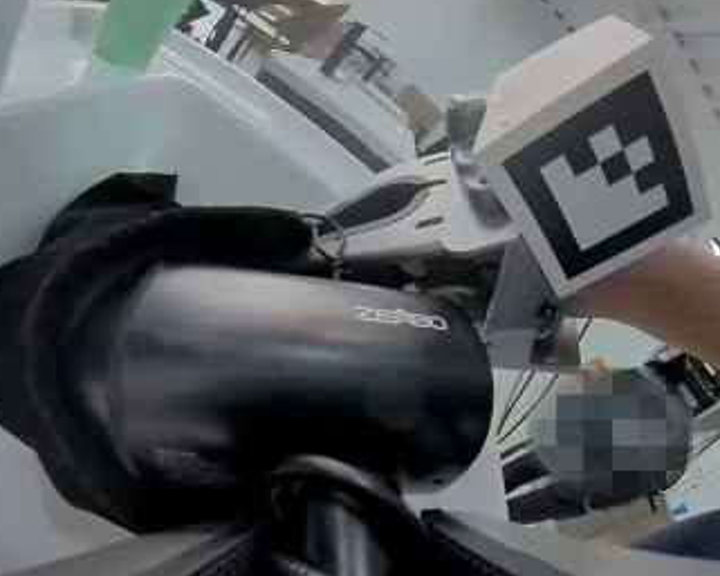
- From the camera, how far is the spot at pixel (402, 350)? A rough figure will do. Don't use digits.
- one hundred three millimetres
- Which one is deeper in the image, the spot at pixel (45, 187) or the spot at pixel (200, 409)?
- the spot at pixel (45, 187)
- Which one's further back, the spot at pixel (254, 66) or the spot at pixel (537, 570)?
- the spot at pixel (254, 66)
